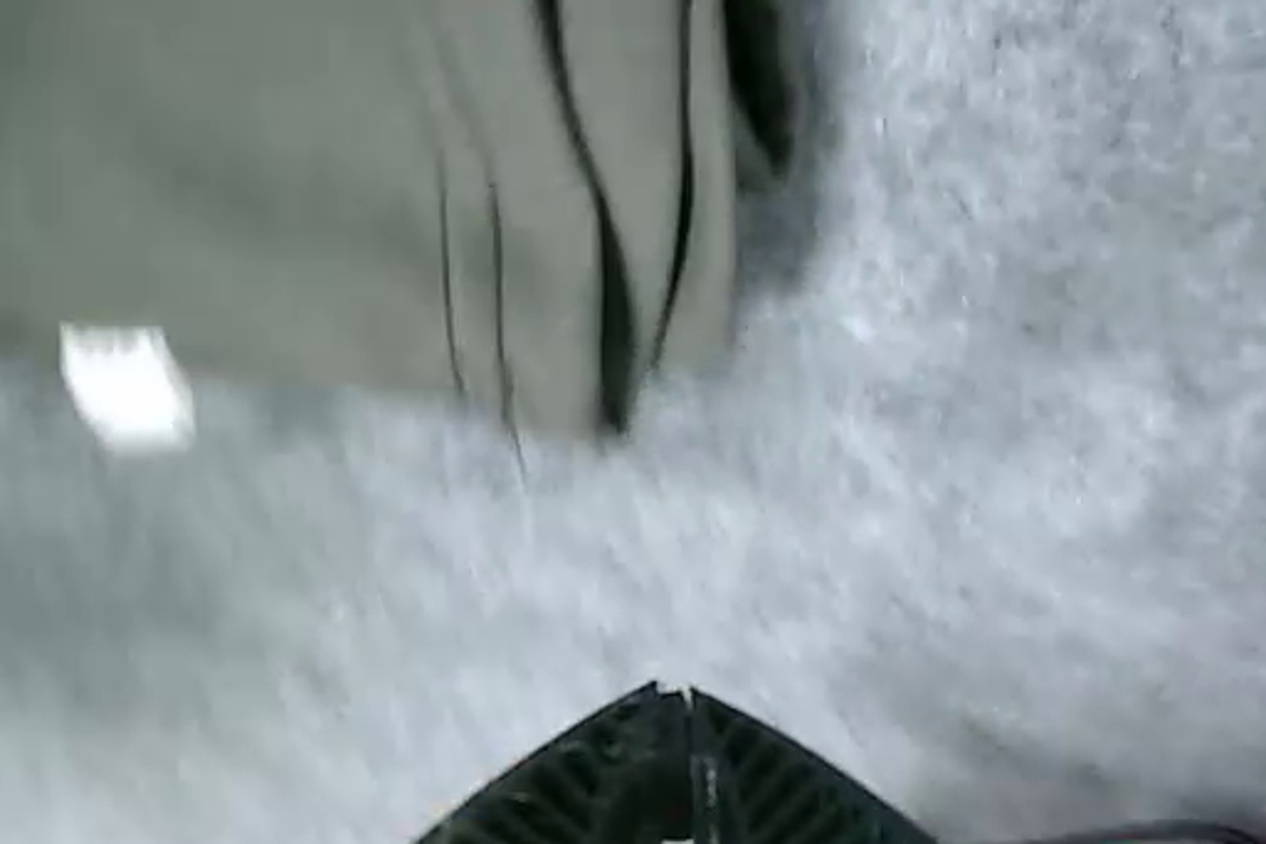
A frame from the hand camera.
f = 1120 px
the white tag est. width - 20 mm
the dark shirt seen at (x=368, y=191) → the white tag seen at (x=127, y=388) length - 55 mm
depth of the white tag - 180 mm
